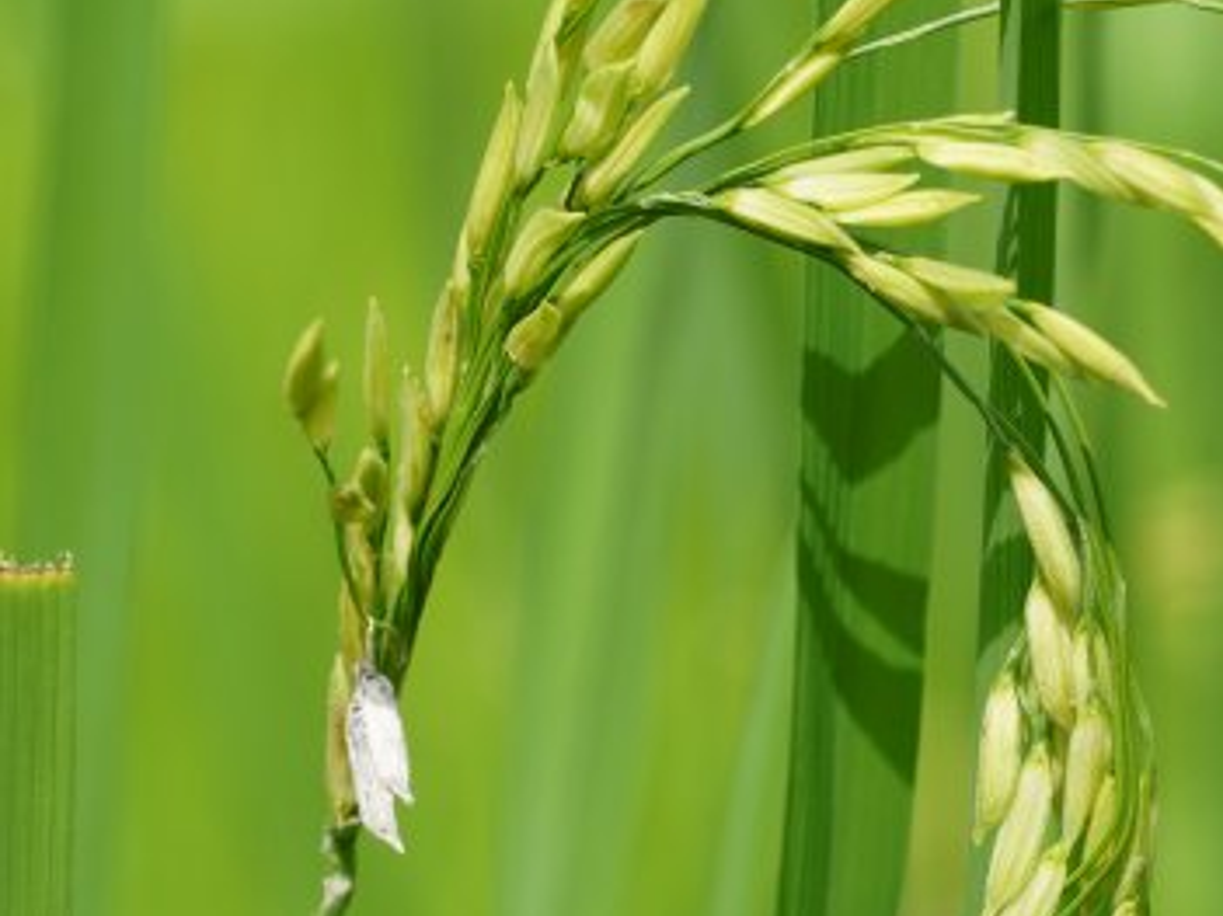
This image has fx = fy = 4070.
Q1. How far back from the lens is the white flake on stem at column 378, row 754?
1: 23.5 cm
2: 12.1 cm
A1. 1

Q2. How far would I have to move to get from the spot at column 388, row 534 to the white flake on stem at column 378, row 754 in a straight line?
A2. 1.3 cm

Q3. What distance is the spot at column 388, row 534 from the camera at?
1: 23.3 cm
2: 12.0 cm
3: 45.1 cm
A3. 1

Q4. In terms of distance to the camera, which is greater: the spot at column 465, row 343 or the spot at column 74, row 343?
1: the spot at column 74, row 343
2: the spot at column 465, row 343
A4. 1

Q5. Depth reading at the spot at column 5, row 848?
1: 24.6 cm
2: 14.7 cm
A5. 1

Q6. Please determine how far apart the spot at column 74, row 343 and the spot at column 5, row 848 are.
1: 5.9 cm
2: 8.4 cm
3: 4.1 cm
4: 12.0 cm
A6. 1

